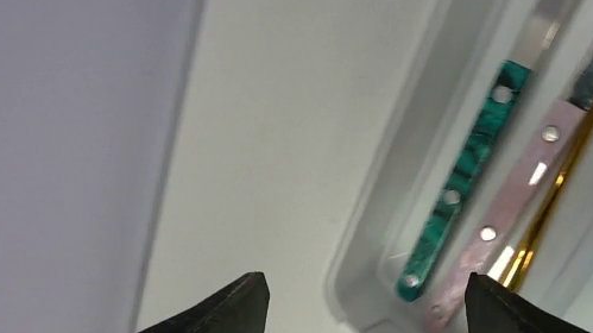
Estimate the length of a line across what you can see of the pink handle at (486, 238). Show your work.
Physical size ≈ 11.5 cm
Edges: (428, 331), (572, 104)
Apparent size = √((572 - 428)² + (331 - 104)²) = 269 px
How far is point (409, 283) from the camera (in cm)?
22.0
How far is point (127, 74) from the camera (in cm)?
31.9
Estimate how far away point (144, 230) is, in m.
0.39
